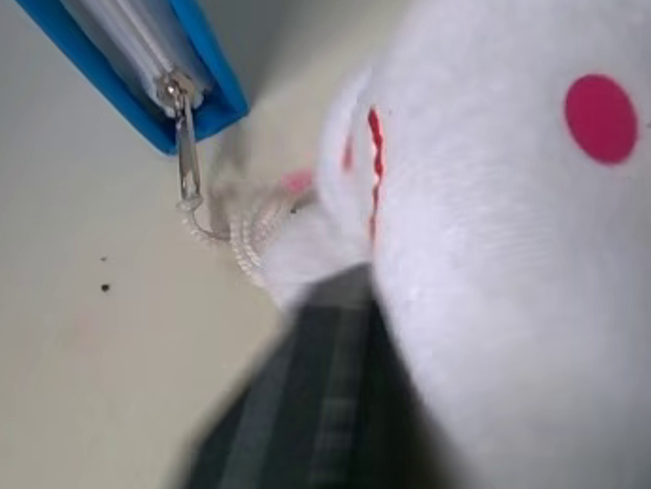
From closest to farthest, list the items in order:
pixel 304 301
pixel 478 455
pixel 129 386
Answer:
pixel 478 455
pixel 304 301
pixel 129 386

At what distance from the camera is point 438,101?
0.074 metres

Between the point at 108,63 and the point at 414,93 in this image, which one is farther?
the point at 108,63

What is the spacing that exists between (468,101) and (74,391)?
0.305 ft

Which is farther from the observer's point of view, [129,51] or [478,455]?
[129,51]

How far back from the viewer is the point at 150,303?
0.138 metres

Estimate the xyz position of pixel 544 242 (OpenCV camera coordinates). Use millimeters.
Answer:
(19, 0, 63)

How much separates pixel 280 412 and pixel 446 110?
0.033 m

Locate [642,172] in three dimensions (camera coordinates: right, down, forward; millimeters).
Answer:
(31, -7, 69)

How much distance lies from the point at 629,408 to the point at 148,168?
11.6 centimetres

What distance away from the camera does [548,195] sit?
6.5 centimetres

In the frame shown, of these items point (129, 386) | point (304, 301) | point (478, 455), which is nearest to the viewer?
point (478, 455)

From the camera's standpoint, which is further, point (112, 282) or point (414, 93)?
point (112, 282)

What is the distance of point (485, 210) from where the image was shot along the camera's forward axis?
0.215 feet

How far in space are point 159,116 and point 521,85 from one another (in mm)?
90

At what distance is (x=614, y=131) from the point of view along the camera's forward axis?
69mm

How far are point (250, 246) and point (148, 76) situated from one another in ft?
0.116

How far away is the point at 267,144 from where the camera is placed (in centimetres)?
14.6

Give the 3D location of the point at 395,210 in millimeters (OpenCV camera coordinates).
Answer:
(7, -3, 73)

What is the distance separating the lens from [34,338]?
0.142 meters

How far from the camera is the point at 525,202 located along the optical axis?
0.213 feet

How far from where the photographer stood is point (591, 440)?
5.9cm
